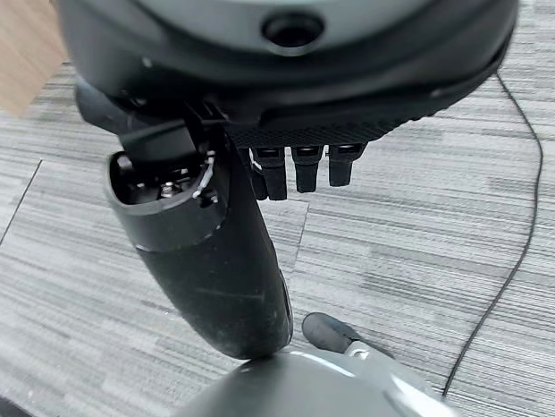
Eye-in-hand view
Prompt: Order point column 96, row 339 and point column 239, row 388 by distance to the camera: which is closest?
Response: Point column 239, row 388 is nearer the lens.

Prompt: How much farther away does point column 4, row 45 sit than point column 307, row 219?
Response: Estimated 198 mm.

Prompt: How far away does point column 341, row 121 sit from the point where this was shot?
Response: I'd estimate 65 mm.

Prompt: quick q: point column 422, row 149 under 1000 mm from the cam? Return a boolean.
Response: true

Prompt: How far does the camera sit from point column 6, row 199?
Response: I'd estimate 955 mm.

